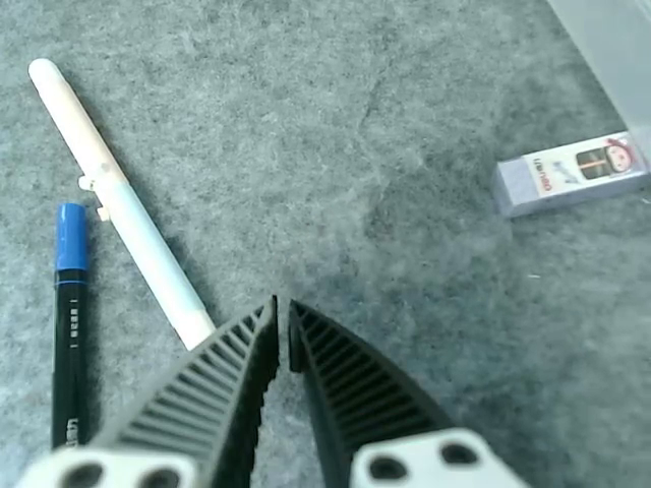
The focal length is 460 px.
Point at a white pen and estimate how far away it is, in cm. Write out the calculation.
Pixel: (115, 193)
Edges: (99, 213), (135, 191)
Span in pixels = √((135 − 99)² + (213 − 191)²) = 42 px
Actual span ≈ 1.6 cm
Distance from the camera = focal length × actual span / span in pixels = 460 × 1.6 / 42 = 17.5 cm
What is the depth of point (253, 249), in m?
0.172
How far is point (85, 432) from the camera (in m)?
0.156
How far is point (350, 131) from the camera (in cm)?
18.1
